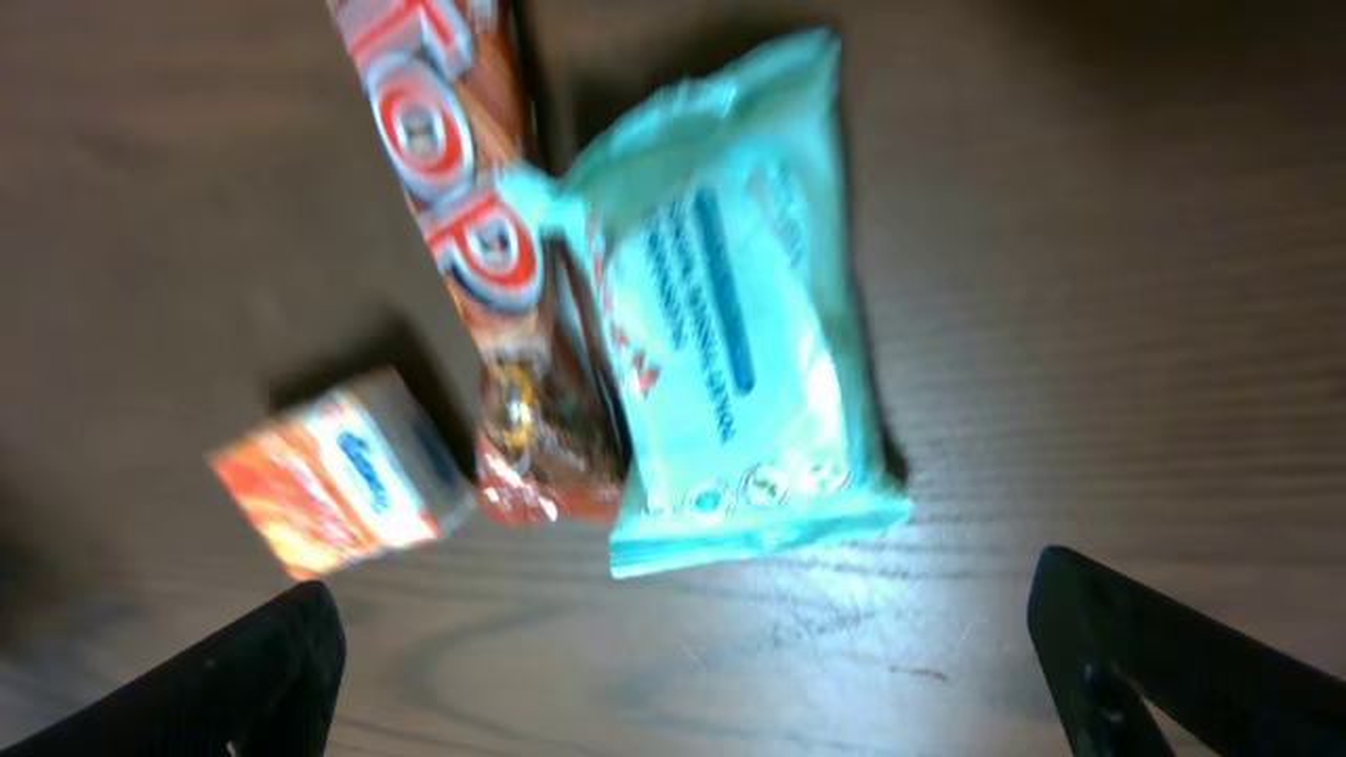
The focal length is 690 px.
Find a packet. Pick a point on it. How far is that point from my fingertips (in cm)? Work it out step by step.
Where the fingertips would meet: at (664, 625), depth ≈ 9.5 cm
Packet: at (348, 486), depth ≈ 20.8 cm
Ahead = object depth - fingertip depth = 20.8 - 9.5 = 11.3 cm
Right of the fingertips ≈ -9.7 cm
Down from the fingertips ≈ -0.1 cm
Distance = sqrt(ahead^2 + right^2 + down^2) = sqrt(11.3^2 + (-9.7)^2 + (-0.1)^2) = 14.9 cm
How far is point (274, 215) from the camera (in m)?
0.216
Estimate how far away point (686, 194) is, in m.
0.149
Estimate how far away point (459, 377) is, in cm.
22.1
